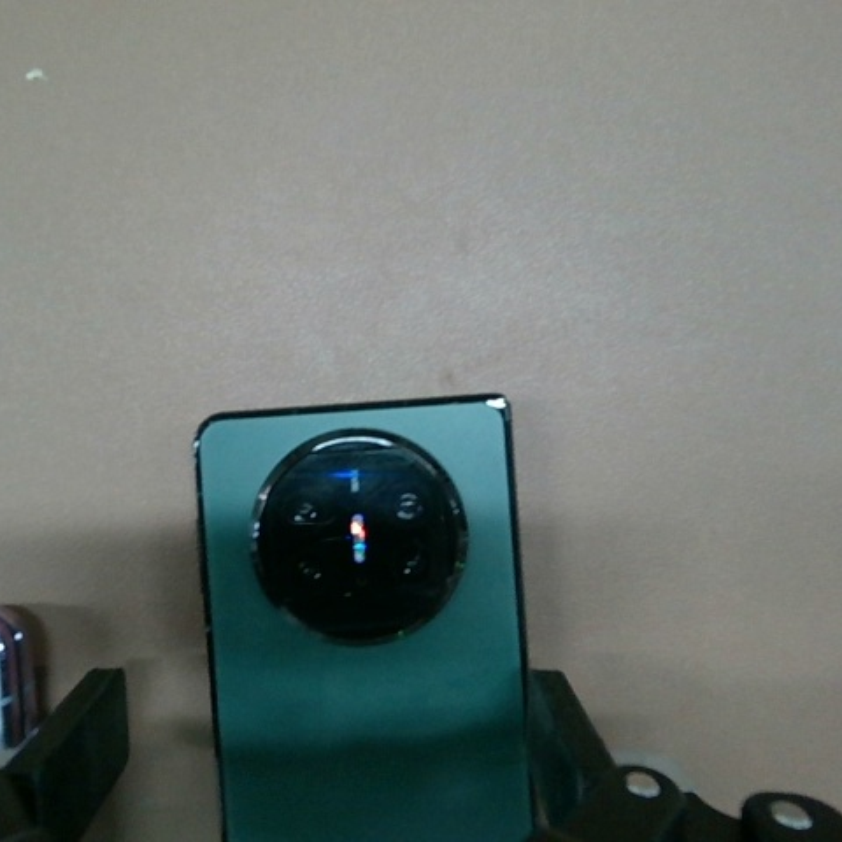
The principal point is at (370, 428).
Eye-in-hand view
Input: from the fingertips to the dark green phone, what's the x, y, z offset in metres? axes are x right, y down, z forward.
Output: [0.009, -0.032, -0.018]
